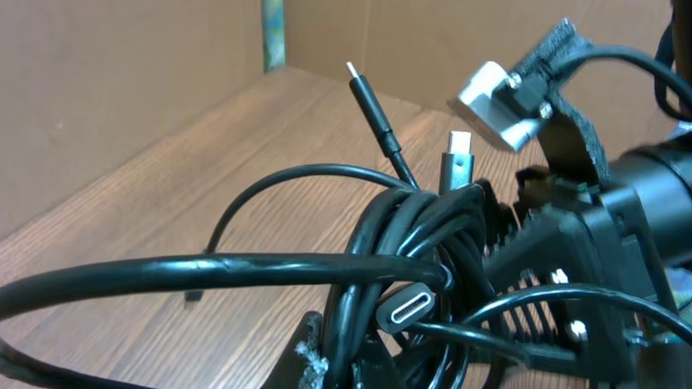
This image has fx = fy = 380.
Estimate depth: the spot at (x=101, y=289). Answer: Maybe 6.8 cm.
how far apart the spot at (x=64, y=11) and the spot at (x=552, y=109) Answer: Just about 59.5 cm.
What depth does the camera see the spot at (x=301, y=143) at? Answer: Somewhere near 72.1 cm.
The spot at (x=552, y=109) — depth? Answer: Somewhere near 16.8 cm.
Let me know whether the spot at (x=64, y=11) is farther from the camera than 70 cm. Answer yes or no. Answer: No
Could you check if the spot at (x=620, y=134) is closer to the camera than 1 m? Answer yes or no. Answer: Yes
